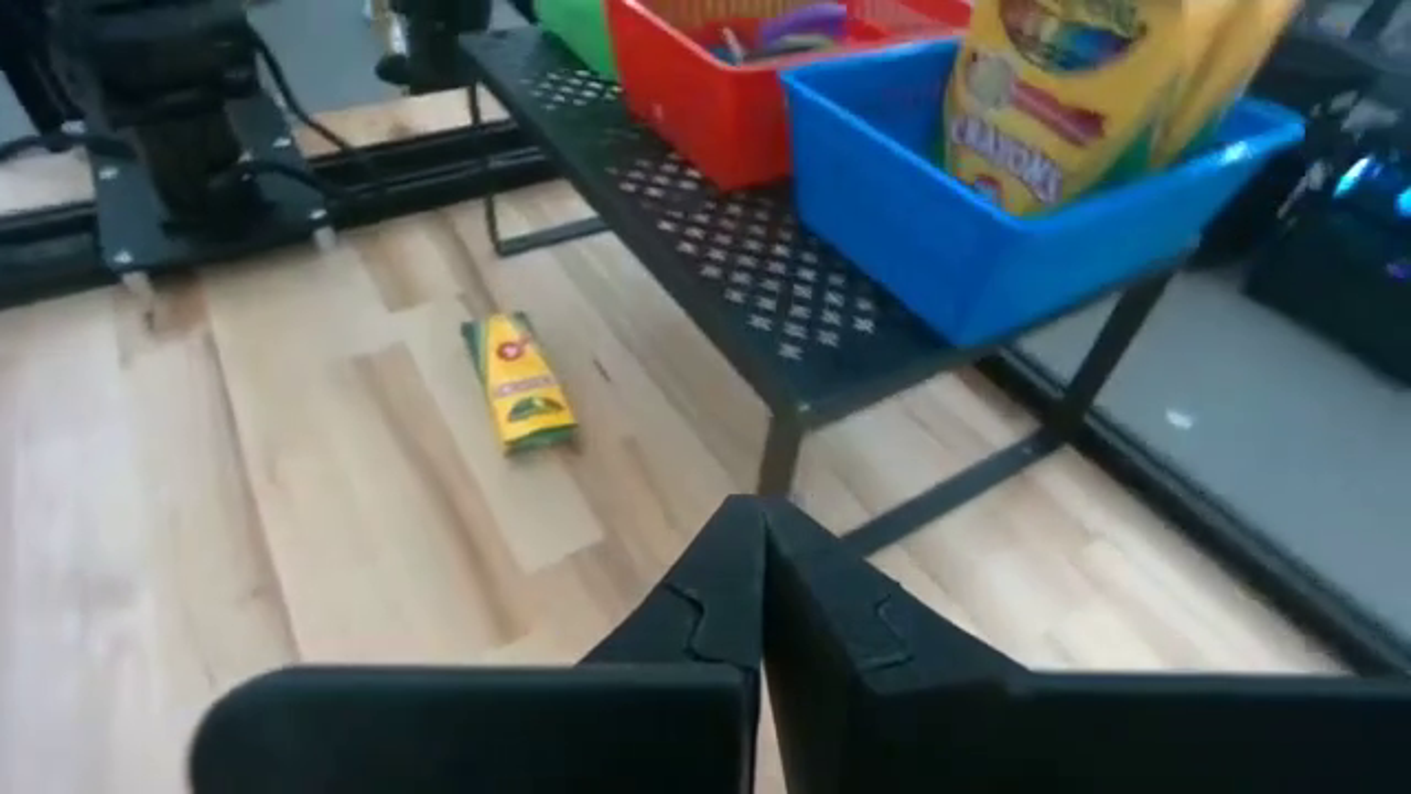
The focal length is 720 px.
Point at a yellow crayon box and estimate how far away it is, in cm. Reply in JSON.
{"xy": [532, 411], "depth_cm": 36.7}
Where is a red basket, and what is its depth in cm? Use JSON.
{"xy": [708, 102], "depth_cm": 26.6}
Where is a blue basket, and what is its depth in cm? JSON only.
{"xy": [986, 267], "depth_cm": 20.3}
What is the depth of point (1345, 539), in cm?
146.6
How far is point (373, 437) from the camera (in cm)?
36.6
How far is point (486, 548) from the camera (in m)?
0.327
